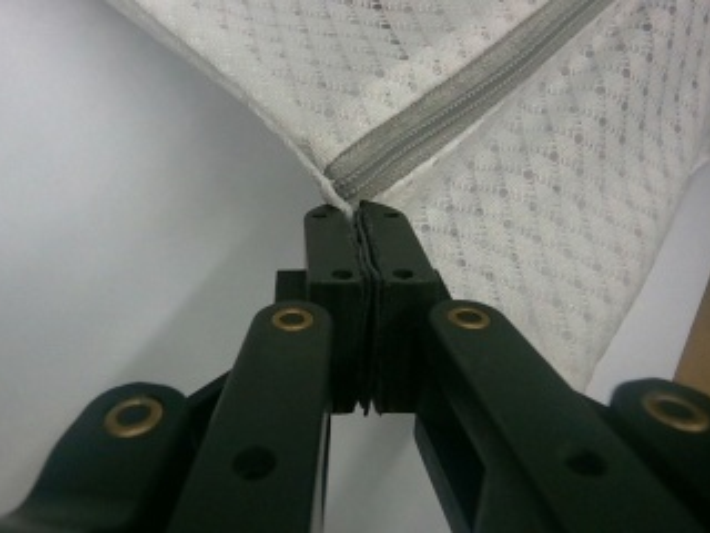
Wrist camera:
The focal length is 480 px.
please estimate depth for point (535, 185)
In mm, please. 149
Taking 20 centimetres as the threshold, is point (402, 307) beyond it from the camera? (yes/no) No.
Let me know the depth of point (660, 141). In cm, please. 17.5
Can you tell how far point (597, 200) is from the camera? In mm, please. 156
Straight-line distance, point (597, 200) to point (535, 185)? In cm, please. 2.3
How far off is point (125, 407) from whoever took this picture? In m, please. 0.060
